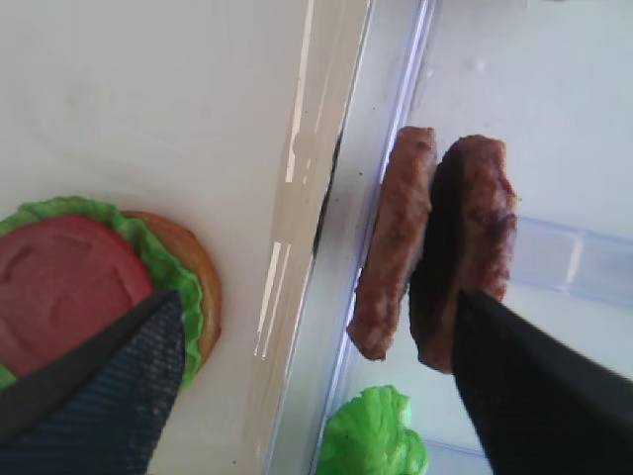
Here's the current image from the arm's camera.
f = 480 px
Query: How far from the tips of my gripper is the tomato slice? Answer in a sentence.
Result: Measured at the fingertips, my distance to the tomato slice is 147mm.
